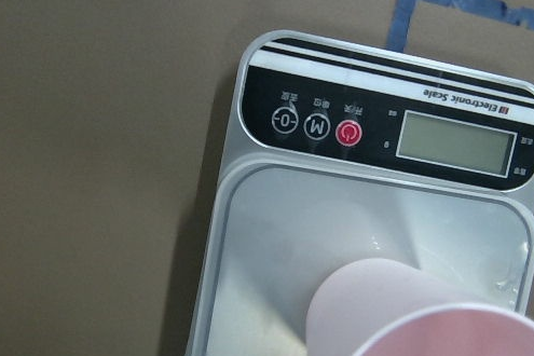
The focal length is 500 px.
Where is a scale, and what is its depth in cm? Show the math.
Position in the image: (365, 152)
Endpoints: (211, 222), (530, 281)
Span in pixels = sqrt((530 - 211)^2 + (281 - 222)^2) = 324 px
Physical span ≈ 14.6 cm
Distance from the camera = focal length * physical span / span in pixels = 500 * 14.6 / 324 = 22.5 cm
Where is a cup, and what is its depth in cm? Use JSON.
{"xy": [406, 347], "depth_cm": 20.9}
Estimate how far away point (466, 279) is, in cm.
22.7
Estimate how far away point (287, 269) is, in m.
0.219
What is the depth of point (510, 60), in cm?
24.9
